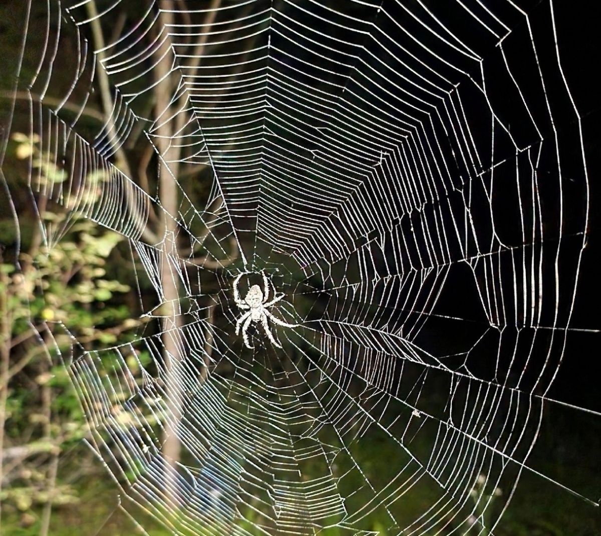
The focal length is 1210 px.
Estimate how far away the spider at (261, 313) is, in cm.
55.1
